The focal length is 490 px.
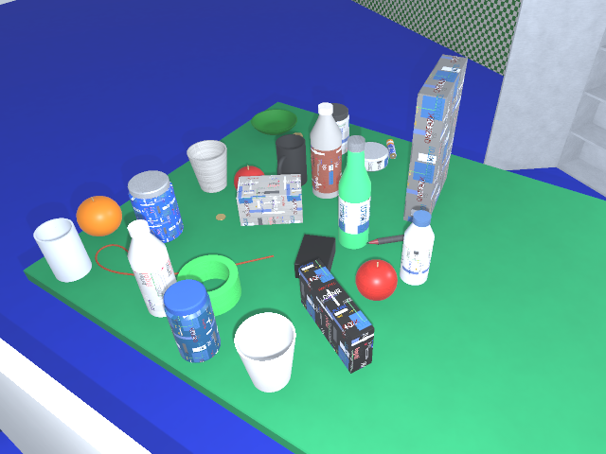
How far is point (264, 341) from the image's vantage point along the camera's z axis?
0.77m

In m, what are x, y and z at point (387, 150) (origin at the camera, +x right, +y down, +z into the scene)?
(0.204, -0.183, 1.173)

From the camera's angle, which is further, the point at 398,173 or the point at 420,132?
the point at 398,173

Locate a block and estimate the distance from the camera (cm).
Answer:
[315, 251], 91.7 cm

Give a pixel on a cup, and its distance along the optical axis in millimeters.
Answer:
[265,345], 771 millimeters

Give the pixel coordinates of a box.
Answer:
[336, 316]

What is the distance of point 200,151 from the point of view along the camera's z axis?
113.0 centimetres

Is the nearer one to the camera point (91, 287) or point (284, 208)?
point (91, 287)

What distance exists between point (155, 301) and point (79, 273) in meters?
0.20

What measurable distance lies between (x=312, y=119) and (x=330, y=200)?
1.201ft

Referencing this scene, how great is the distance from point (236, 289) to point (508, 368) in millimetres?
465

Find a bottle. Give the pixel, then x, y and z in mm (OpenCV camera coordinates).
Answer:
(150, 266), at (-238, 61, 787)

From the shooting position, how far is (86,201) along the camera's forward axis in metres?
1.00

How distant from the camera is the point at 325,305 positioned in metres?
0.76

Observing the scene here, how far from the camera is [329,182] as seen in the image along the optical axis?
42.03 inches

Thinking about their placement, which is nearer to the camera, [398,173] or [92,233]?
[92,233]

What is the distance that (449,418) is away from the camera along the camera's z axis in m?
0.70

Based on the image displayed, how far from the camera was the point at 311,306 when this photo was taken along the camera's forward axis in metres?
0.83

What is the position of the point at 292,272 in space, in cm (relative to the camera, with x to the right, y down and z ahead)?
(-2.0, 8.6, 93.1)

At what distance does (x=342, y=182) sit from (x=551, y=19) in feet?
5.21

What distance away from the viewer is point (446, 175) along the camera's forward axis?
112.1 cm
